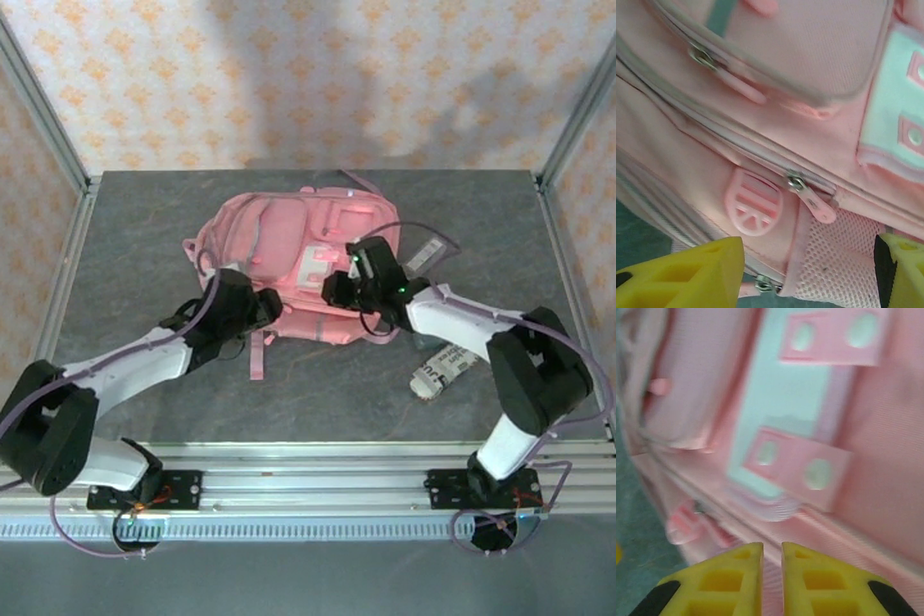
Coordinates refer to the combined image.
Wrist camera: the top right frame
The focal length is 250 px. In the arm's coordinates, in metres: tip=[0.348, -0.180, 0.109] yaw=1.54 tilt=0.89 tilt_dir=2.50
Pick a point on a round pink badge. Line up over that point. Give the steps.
Round pink badge: pixel (754, 201)
Spot straight below the gripper: (755, 238)
Error right in the picture ≈ -0.002 m
Error up in the picture ≈ 0.019 m
Picture right, in the arm's axes = (cos(yaw), sin(yaw)) = (cos(1.54), sin(1.54)) = (0.031, 1.000)
Picture up, in the arm's axes = (-sin(yaw), cos(yaw)) = (-1.000, 0.031)
Move = error right × picture right + error up × picture up = -0.002 × (0.031, 1.000) + 0.019 × (-1.000, 0.031) = (-0.019, -0.001) m
Target = tip + move = (0.348, -0.180) + (-0.019, -0.001) = (0.329, -0.181) m
Length of the move = √((-0.019)² + (-0.001)²) = 0.019 m
Lined up before the move (within 0.02 m)? 0.019 < 0.02, so yes
